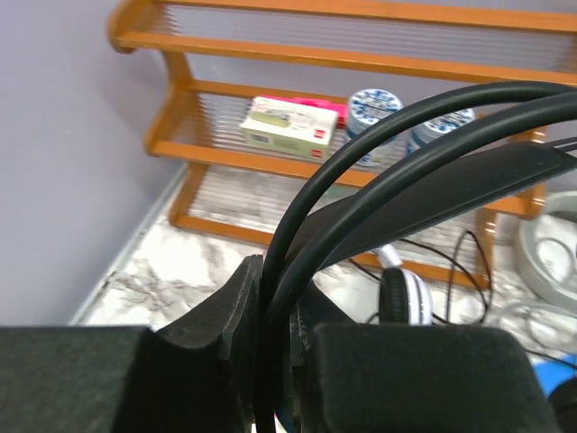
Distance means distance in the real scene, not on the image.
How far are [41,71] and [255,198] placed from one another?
33.8cm

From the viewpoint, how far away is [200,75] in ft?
1.955

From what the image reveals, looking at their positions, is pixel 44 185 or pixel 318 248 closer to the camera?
pixel 318 248

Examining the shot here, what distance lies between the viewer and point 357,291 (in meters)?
0.524

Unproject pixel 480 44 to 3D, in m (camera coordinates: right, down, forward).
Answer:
(0.202, -0.188, 0.372)

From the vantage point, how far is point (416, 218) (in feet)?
0.334

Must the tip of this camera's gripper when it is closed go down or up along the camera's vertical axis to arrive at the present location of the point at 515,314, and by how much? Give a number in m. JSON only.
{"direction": "down", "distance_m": 0.112}

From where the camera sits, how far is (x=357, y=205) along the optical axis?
0.089 m

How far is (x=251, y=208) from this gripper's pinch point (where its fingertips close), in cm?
46.4

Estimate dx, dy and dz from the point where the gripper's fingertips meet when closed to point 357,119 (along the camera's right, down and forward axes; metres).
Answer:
(0.080, -0.131, 0.241)

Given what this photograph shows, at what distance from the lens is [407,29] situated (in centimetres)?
37.3

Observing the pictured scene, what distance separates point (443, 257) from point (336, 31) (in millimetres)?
353

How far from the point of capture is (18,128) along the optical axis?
40.7 cm

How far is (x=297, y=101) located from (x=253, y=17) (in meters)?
0.116

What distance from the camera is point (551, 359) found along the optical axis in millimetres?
456

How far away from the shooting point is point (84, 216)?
0.534 m

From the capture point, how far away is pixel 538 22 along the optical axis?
34.3 cm

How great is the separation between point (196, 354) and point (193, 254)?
21.76 inches

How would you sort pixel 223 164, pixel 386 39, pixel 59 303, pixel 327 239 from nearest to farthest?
pixel 327 239
pixel 386 39
pixel 223 164
pixel 59 303

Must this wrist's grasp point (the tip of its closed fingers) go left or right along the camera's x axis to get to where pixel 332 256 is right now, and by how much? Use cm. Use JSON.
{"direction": "right", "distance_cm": 1.9}

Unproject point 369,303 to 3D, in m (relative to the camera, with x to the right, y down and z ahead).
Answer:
(0.113, 0.120, 0.514)

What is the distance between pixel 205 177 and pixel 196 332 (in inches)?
23.68

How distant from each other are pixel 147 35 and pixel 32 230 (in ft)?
0.970

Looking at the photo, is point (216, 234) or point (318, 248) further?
point (216, 234)

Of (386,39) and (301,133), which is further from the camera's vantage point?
(301,133)

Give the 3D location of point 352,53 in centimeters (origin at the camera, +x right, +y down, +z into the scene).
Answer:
(5.9, -16.2, 34.0)

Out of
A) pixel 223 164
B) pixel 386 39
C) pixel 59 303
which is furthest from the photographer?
pixel 59 303
